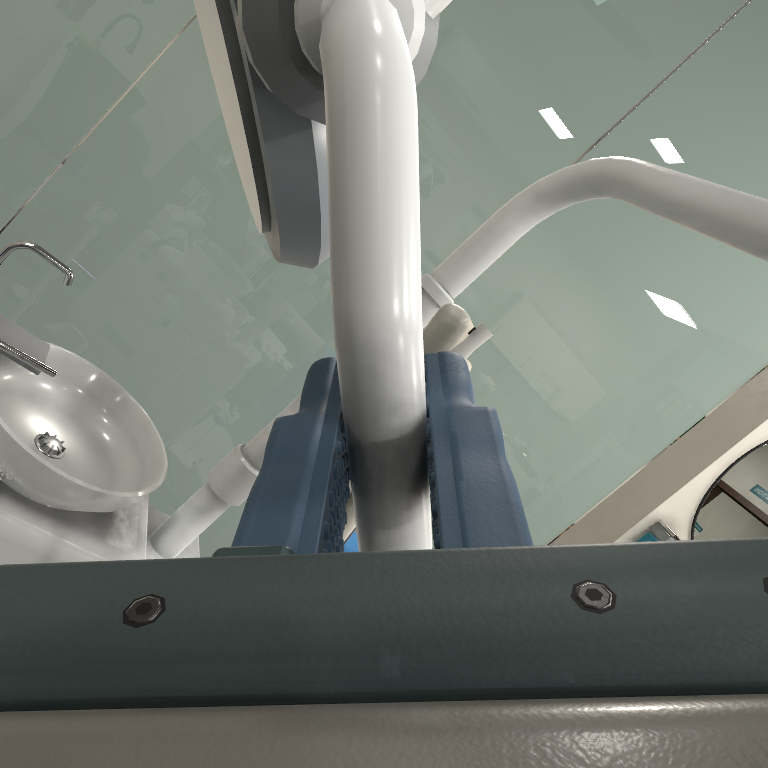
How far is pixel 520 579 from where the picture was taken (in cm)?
7.1

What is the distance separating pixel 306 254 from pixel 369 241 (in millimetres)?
133

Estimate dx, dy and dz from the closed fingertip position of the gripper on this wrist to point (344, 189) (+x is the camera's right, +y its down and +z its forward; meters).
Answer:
(-0.009, -0.037, -0.048)

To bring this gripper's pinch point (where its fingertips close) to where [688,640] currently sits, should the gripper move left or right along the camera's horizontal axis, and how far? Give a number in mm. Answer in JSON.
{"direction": "right", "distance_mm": 29}

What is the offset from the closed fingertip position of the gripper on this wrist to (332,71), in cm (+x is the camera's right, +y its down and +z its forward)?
(-1.1, -6.0, -4.7)

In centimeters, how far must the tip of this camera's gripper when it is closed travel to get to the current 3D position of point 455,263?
75.7

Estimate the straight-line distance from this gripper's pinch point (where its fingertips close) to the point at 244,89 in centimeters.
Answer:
10.3

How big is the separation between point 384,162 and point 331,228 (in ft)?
0.053

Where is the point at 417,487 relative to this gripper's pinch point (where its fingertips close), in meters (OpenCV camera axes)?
(0.006, 0.021, -0.028)

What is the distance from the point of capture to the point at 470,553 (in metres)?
0.075

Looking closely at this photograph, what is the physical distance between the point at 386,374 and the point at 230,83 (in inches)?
5.44

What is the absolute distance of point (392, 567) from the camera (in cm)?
7.4

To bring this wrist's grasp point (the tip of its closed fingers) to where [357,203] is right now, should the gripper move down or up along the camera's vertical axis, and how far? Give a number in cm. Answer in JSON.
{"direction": "up", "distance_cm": 3.4}

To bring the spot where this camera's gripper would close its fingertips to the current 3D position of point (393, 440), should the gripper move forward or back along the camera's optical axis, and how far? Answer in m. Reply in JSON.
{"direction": "back", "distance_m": 0.036}

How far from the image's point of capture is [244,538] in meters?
0.099

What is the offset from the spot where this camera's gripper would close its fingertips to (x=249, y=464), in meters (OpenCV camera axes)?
(-0.207, 0.122, 0.788)

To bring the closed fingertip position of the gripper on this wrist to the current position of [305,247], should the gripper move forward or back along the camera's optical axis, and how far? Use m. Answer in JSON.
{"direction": "forward", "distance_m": 0.070}

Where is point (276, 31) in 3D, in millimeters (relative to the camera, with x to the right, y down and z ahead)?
(-24, -78, 138)

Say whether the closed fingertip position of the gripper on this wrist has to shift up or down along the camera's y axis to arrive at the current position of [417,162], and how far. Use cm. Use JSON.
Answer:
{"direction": "up", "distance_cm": 4.4}

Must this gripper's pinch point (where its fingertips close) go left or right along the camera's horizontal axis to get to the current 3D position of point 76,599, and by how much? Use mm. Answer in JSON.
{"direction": "left", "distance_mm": 38}
